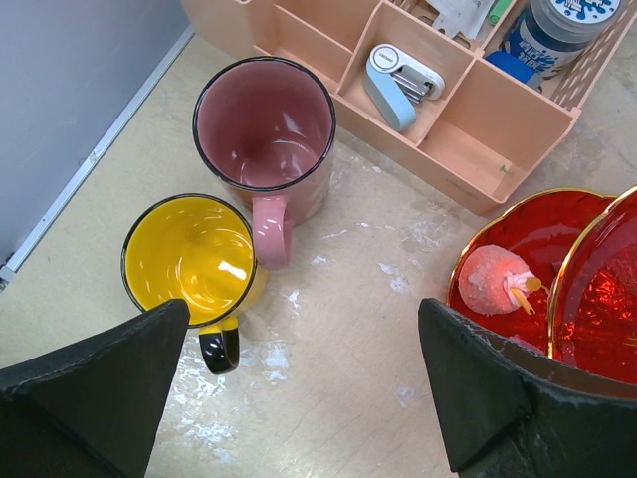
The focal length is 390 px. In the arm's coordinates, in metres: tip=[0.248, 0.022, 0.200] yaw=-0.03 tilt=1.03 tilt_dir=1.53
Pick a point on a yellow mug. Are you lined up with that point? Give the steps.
Yellow mug: pixel (189, 248)
Where the gripper would land if lowered vertically: (308, 315)
Offset right in the image: about -0.101 m
Offset up in the image: about 0.055 m
Image right, in the arm's axes = (cos(yaw), sin(yaw)) = (cos(-0.03), sin(-0.03)) = (1.000, -0.030)
Image up, in the arm's axes = (-sin(yaw), cos(yaw)) = (0.030, 1.000)
Move = offset right * image right + offset up * image up = -0.101 * (1.000, -0.030) + 0.055 * (0.030, 1.000) = (-0.099, 0.058) m
Goal = tip + move = (0.248, 0.022) + (-0.099, 0.058) = (0.149, 0.080) m
Distance to move = sqrt((-0.099)^2 + 0.058^2) = 0.115 m
Lined up (within 0.02 m)? 0.115 >= 0.02, so no
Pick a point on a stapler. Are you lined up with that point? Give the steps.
Stapler: pixel (399, 82)
Where the gripper would land if lowered vertically: (308, 315)
Offset right in the image: about 0.073 m
Offset up in the image: about 0.186 m
Image right, in the arm's axes = (cos(yaw), sin(yaw)) = (cos(-0.03), sin(-0.03)) = (1.000, -0.030)
Image up, in the arm's axes = (-sin(yaw), cos(yaw)) = (0.030, 1.000)
Move = offset right * image right + offset up * image up = 0.073 * (1.000, -0.030) + 0.186 * (0.030, 1.000) = (0.079, 0.184) m
Goal = tip + move = (0.248, 0.022) + (0.079, 0.184) = (0.327, 0.206) m
Distance to move = sqrt(0.079^2 + 0.184^2) = 0.200 m
Lined up (within 0.02 m)? 0.200 >= 0.02, so no
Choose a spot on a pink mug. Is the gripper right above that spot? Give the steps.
Pink mug: pixel (264, 119)
Where the gripper would land if lowered vertically: (308, 315)
Offset right in the image: about -0.034 m
Offset up in the image: about 0.147 m
Image right, in the arm's axes = (cos(yaw), sin(yaw)) = (cos(-0.03), sin(-0.03)) = (1.000, -0.030)
Image up, in the arm's axes = (-sin(yaw), cos(yaw)) = (0.030, 1.000)
Move = offset right * image right + offset up * image up = -0.034 * (1.000, -0.030) + 0.147 * (0.030, 1.000) = (-0.030, 0.148) m
Goal = tip + move = (0.248, 0.022) + (-0.030, 0.148) = (0.218, 0.170) m
Distance to move = sqrt((-0.030)^2 + 0.148^2) = 0.151 m
Lined up (within 0.02 m)? 0.151 >= 0.02, so no
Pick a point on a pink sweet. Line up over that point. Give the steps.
Pink sweet: pixel (492, 268)
Where the gripper would land if lowered vertically: (308, 315)
Offset right in the image: about 0.142 m
Offset up in the image: about 0.034 m
Image right, in the arm's axes = (cos(yaw), sin(yaw)) = (cos(-0.03), sin(-0.03)) = (1.000, -0.030)
Image up, in the arm's axes = (-sin(yaw), cos(yaw)) = (0.030, 1.000)
Move = offset right * image right + offset up * image up = 0.142 * (1.000, -0.030) + 0.034 * (0.030, 1.000) = (0.143, 0.030) m
Goal = tip + move = (0.248, 0.022) + (0.143, 0.030) = (0.391, 0.052) m
Distance to move = sqrt(0.143^2 + 0.030^2) = 0.146 m
Lined up to begin with (within 0.02 m)? 0.146 >= 0.02, so no
